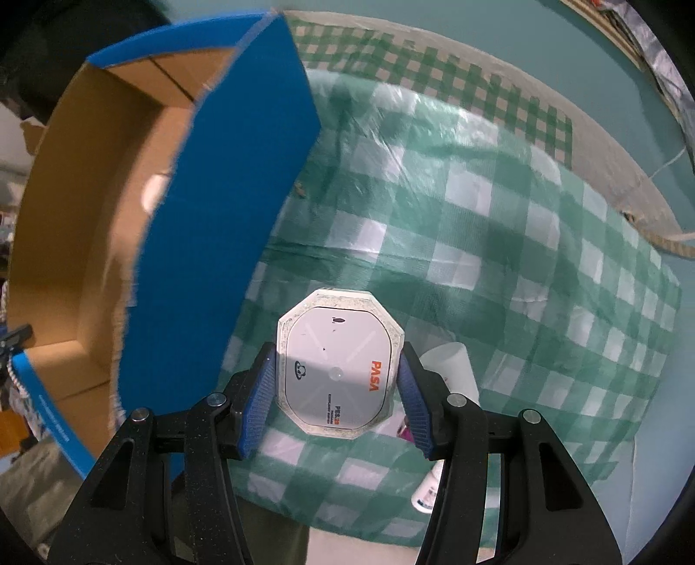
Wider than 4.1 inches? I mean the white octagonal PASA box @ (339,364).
no
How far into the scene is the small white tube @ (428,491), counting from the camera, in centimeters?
~14.6 centimeters
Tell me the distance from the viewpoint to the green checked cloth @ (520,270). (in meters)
~0.161 meters
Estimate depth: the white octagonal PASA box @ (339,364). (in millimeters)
~98 millimeters
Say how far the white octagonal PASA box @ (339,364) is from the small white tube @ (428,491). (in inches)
~6.0 inches
